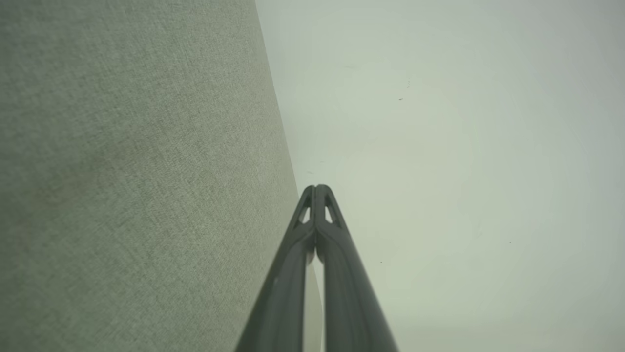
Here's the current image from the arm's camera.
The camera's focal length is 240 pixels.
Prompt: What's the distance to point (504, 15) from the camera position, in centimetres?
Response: 36.0

